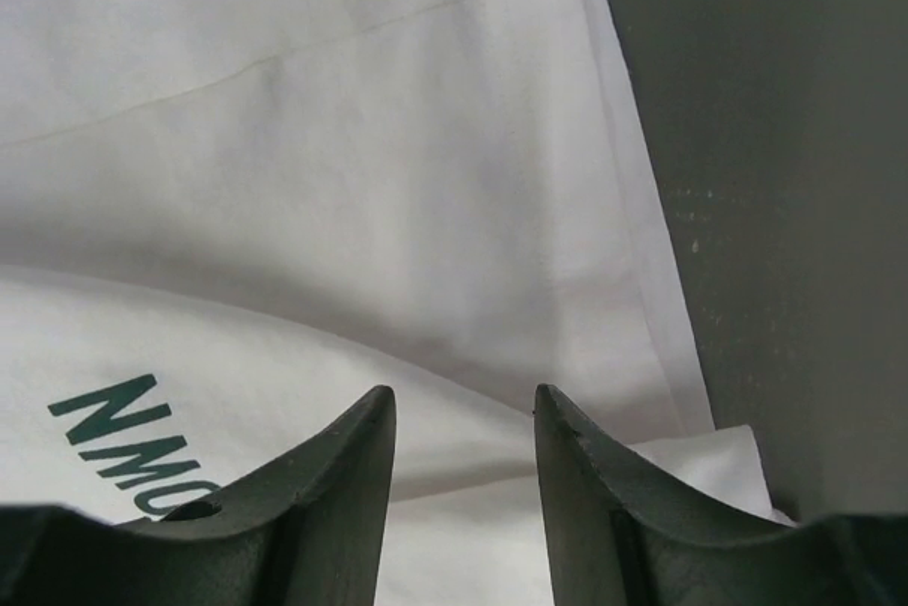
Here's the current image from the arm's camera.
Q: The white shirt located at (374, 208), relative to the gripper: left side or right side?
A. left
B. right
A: A.
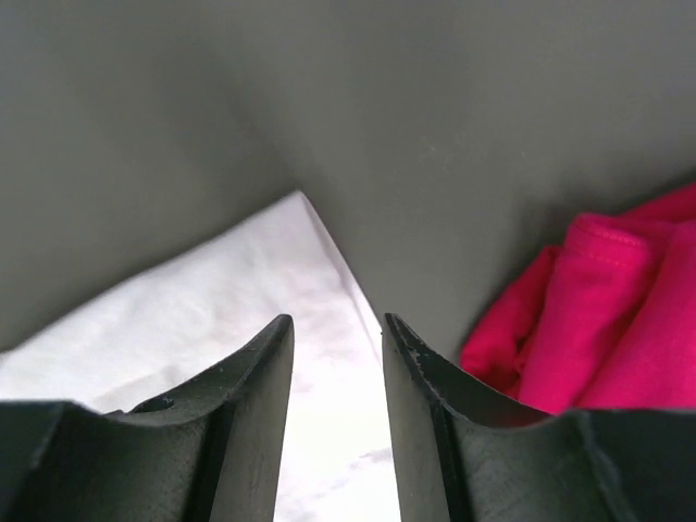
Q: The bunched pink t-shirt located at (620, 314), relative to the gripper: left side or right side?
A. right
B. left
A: A.
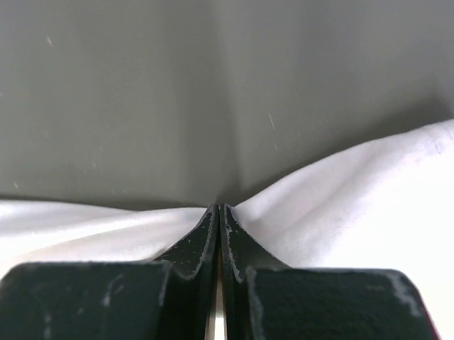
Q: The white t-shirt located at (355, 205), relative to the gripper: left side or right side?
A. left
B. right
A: B.
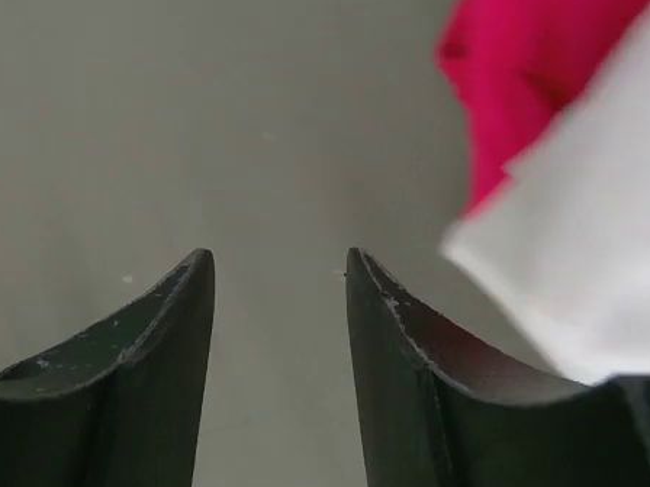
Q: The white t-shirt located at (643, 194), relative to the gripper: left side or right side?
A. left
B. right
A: B.
